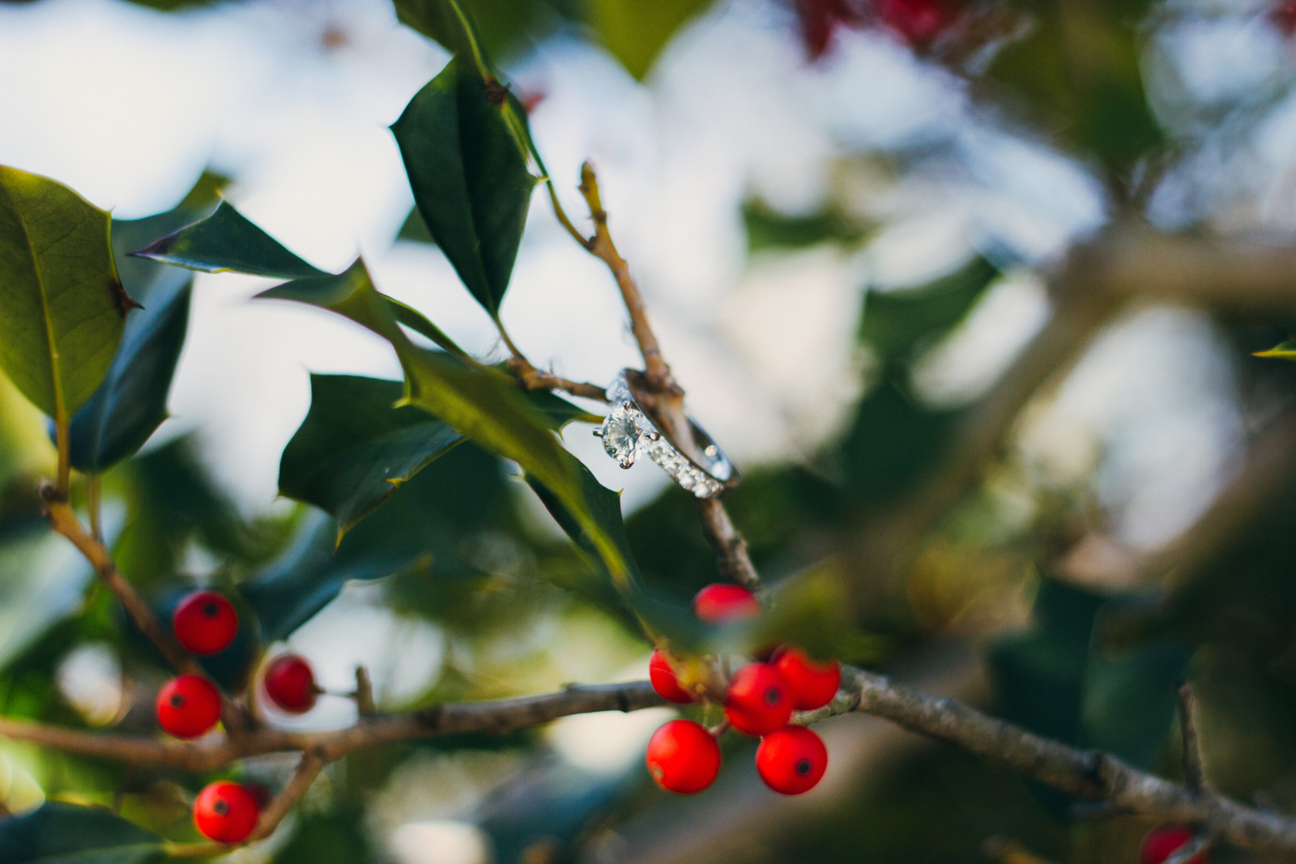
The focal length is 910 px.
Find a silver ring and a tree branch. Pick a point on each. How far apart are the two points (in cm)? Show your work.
Silver ring: at (658, 447), depth ≈ 11.2 cm
Tree branch: at (129, 596), depth ≈ 14.5 cm
Gap in the image plane ≈ 8.7 cm
Depth gap = 14.5 - 11.2 = 3.3 cm
Total distance = √(gap in the image plane² + depth gap²) = √(8.7² + 3.3²) = 9.3 cm
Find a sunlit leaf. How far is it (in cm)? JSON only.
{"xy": [470, 174], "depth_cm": 12.3}
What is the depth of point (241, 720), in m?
0.152
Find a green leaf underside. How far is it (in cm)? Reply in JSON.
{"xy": [468, 401], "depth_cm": 9.1}
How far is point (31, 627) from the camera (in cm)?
18.5
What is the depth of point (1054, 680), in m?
0.181
